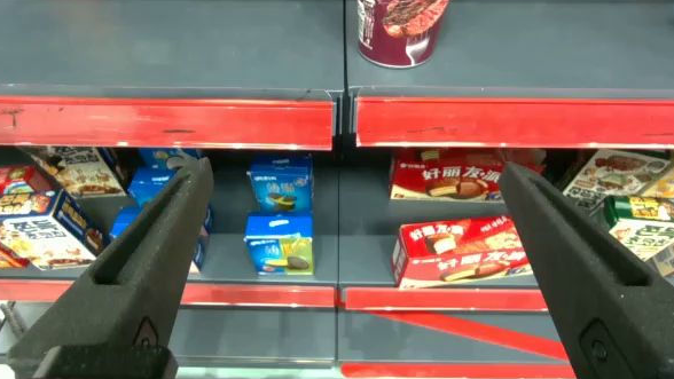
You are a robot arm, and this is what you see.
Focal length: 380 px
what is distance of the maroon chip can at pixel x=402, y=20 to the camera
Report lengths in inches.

12.8 inches.

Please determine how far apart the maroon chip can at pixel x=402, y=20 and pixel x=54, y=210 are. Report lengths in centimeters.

I get 52.5 centimeters.

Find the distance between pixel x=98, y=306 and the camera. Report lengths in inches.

2.7 inches, roughly.

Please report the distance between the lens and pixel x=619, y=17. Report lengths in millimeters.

It's 411 millimeters away.

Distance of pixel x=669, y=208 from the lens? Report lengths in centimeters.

55.6 centimeters from the camera.

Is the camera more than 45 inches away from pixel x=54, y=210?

nope

